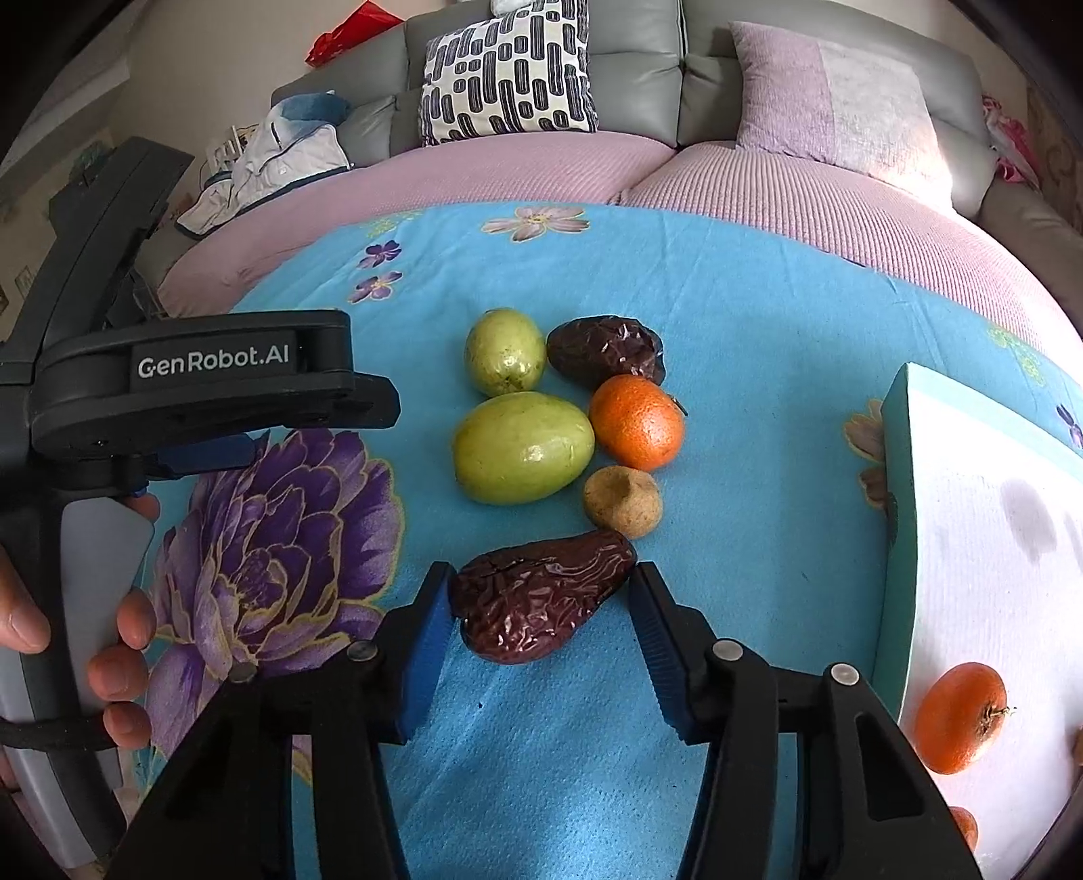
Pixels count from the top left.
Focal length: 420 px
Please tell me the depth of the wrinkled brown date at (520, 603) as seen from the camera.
Its depth is about 103 millimeters.

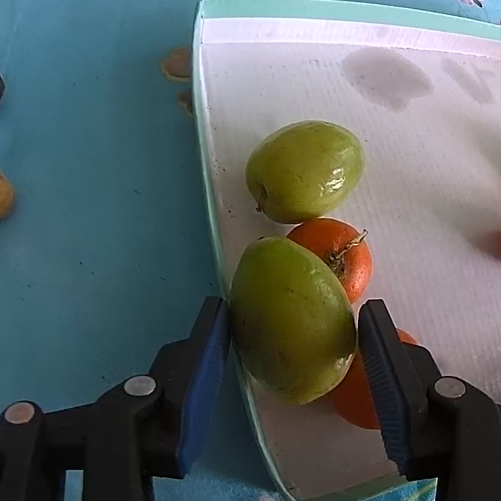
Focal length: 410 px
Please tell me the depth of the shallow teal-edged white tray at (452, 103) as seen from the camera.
Its depth is about 239 millimeters.

